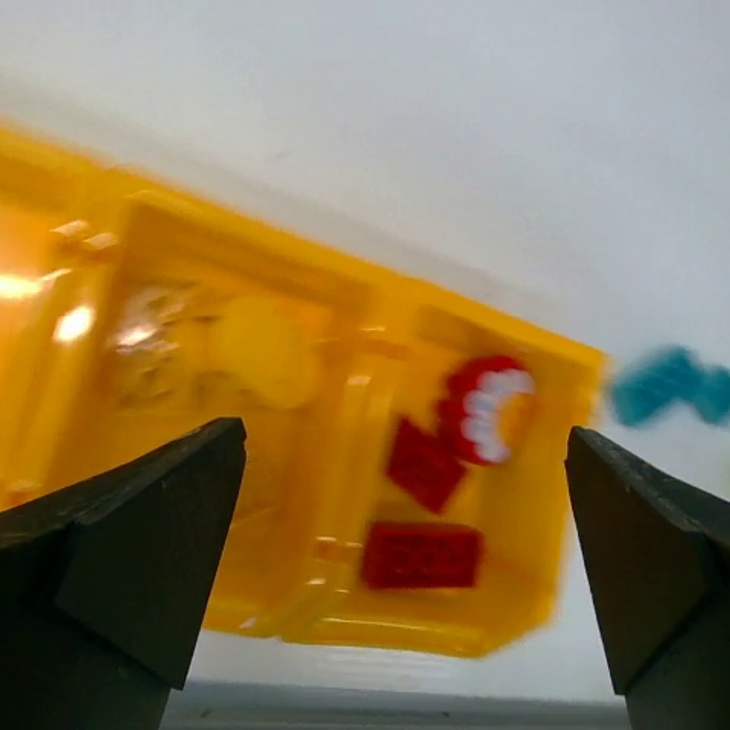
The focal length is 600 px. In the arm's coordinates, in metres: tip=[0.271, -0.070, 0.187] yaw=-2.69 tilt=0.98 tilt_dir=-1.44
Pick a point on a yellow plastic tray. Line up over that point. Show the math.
Yellow plastic tray: pixel (119, 312)
Going straight down, the gripper lands at: (280, 410)
Error right in the image ≈ -0.069 m
Error up in the image ≈ 0.043 m
Image right, in the arm's axes = (cos(yaw), sin(yaw)) = (cos(-2.69), sin(-2.69)) = (-0.900, -0.436)
Image up, in the arm's axes = (-sin(yaw), cos(yaw)) = (0.436, -0.900)
Move = error right × image right + error up × image up = -0.069 × (-0.900, -0.436) + 0.043 × (0.436, -0.900) = (0.081, -0.009) m
New position = tip + move = (0.271, -0.070) + (0.081, -0.009) = (0.352, -0.079) m
Distance to move = √(0.081² + (-0.009)²) = 0.081 m
Lined up already (within 0.02 m)? 0.081 ≥ 0.02, so no
